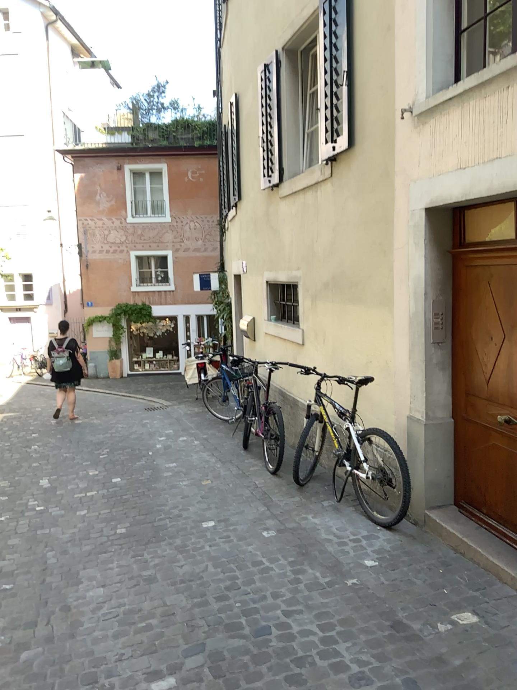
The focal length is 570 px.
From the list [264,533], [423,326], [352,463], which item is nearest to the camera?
[423,326]

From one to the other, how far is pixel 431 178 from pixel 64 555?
3354mm

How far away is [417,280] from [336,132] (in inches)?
67.5

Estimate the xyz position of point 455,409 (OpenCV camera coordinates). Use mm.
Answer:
(1284, 438, 3773)

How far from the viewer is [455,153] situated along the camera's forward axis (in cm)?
320

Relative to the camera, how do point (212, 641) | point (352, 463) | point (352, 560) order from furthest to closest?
point (352, 463) → point (352, 560) → point (212, 641)

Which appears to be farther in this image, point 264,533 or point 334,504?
point 334,504

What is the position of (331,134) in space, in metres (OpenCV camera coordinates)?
(0.60, -1.74, 4.80)

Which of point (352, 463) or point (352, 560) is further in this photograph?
point (352, 463)

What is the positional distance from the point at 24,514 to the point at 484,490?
348cm

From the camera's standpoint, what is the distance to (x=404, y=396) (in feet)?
12.8

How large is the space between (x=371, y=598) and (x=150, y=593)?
1225 mm

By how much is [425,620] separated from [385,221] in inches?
101

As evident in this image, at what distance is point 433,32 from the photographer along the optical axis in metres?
3.53

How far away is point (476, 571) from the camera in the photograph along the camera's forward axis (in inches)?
124

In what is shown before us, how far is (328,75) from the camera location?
4758 mm

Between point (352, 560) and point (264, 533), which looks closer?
point (352, 560)

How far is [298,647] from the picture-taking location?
8.55 ft

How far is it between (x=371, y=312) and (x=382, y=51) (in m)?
1.87

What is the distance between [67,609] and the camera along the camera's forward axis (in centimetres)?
313

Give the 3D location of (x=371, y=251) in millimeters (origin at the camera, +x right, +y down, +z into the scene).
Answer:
(838, -690, 4297)

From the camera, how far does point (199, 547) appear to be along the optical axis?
3.81 m

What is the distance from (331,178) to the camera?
497 cm
